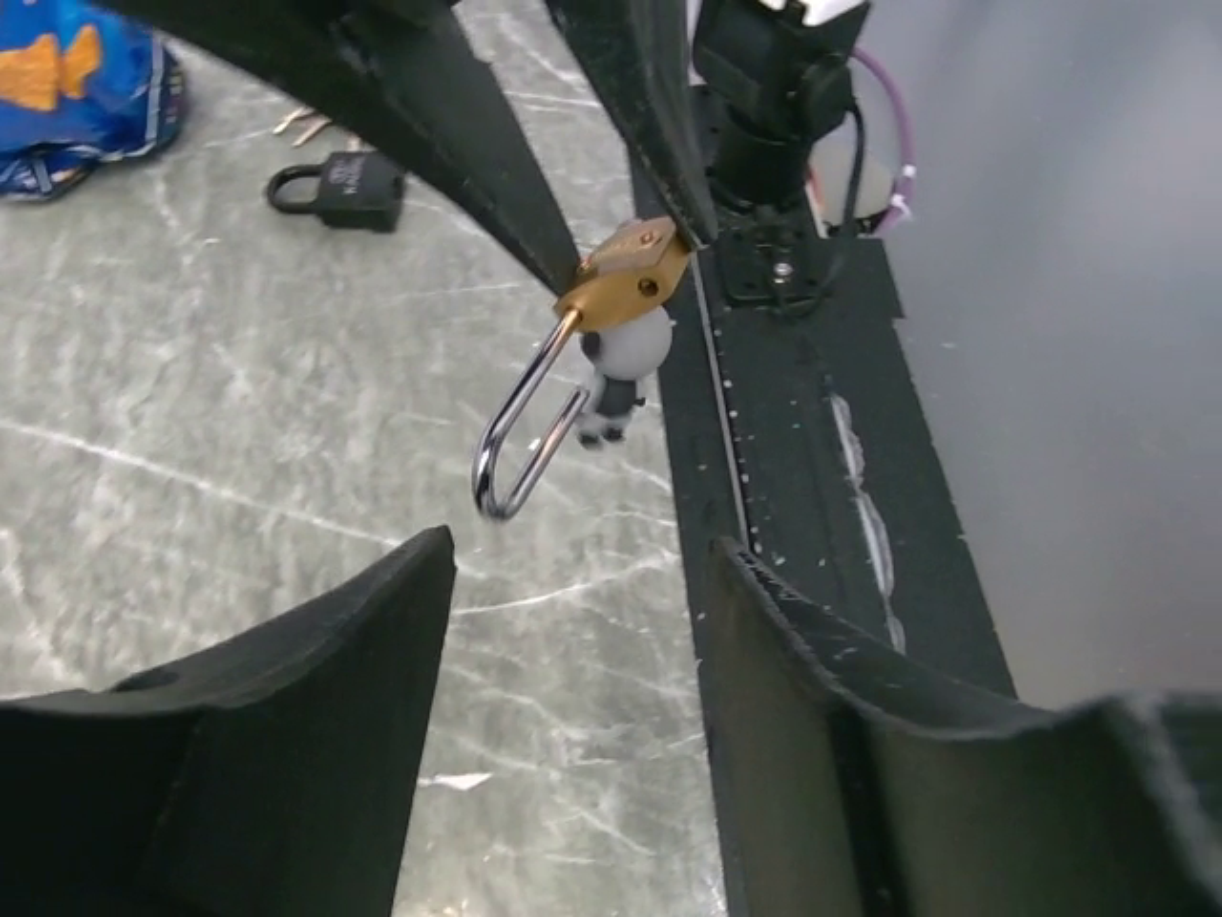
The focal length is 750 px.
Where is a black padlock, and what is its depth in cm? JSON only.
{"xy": [363, 186], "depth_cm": 47.3}
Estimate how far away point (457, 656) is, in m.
0.371
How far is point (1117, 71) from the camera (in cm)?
59.0
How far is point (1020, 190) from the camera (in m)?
0.526
